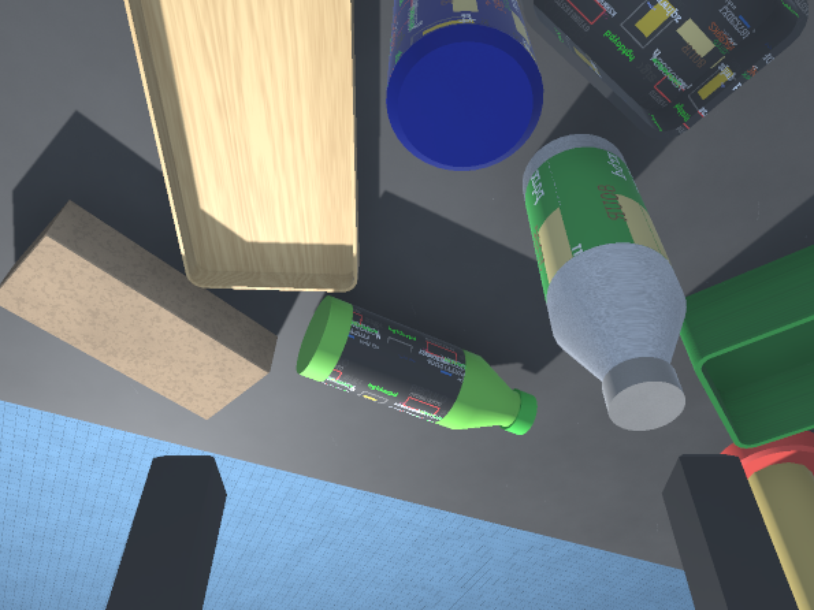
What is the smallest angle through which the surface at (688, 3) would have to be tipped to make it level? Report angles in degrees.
0 deg.
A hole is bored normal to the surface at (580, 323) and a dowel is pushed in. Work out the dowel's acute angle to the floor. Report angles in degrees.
27 deg.
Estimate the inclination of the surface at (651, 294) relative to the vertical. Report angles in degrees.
27 deg.
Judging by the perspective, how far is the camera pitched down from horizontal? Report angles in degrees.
48 deg.
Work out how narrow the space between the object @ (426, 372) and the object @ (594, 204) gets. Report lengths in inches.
4.2 in.
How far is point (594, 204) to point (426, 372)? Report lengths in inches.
6.6 in.
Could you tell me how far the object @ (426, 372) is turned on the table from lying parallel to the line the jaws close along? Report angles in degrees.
29 deg.
